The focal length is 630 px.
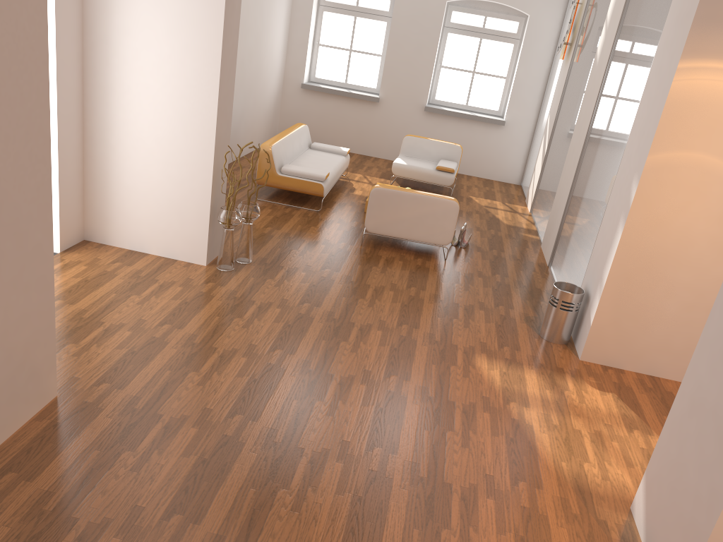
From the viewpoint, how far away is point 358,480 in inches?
126

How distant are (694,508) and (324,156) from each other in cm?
666

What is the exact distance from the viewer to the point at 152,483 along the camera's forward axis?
9.66 ft

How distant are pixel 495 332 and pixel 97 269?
3226 millimetres

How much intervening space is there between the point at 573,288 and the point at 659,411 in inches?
46.9

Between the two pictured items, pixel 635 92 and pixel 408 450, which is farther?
pixel 635 92

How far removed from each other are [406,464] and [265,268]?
8.70 ft

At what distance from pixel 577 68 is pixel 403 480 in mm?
6192

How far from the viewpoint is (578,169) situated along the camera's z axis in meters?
6.41

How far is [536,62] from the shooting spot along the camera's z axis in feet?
32.4

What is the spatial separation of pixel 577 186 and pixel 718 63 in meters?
2.36

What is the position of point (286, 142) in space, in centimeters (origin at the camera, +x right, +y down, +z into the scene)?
(-93, -160, 776)

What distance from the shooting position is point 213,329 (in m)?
4.39

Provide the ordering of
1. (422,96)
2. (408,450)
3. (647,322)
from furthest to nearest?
(422,96) > (647,322) > (408,450)

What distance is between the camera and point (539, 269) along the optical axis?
6.69m

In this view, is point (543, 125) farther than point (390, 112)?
No

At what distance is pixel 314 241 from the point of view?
6.40 m

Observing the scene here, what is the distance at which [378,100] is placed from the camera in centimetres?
1040

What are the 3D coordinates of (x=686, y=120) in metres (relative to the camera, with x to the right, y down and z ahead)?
(2.15, -1.00, 4.15)

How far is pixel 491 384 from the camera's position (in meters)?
4.29

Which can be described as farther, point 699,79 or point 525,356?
point 525,356

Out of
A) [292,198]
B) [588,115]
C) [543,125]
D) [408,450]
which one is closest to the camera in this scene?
[408,450]

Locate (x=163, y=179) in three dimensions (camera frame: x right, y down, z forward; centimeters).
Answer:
(-163, -75, 516)
